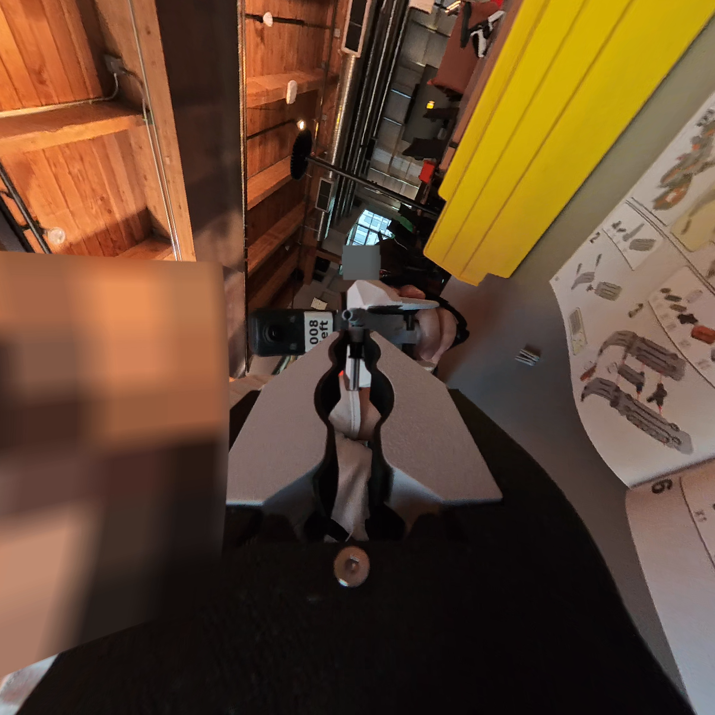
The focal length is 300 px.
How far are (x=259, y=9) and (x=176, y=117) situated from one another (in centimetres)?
223.7

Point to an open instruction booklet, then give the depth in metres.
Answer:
(638,348), 0.132 metres

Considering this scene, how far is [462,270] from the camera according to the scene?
33.9 centimetres

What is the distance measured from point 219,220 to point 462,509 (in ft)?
12.825

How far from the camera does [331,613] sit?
0.045m

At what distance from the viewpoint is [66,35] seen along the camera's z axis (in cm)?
205.1

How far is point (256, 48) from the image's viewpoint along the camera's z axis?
3.667 meters

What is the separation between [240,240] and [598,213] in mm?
3970

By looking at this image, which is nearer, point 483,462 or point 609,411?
point 483,462

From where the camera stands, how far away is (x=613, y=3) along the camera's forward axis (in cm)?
19.1

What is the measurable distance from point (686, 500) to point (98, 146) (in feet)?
12.433

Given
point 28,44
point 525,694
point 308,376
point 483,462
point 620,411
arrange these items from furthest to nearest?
point 28,44 → point 620,411 → point 308,376 → point 483,462 → point 525,694

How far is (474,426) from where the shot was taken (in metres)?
0.082

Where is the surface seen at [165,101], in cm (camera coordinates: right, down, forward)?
(-157.5, -210.5, 246.6)

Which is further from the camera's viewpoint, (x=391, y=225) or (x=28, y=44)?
(x=391, y=225)

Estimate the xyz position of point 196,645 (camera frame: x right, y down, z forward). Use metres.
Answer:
(-0.022, 0.040, 0.042)

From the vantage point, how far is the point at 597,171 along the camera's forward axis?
0.823 feet

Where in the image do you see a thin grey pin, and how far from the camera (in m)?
(354,371), 0.147 m

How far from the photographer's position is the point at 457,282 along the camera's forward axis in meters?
0.567
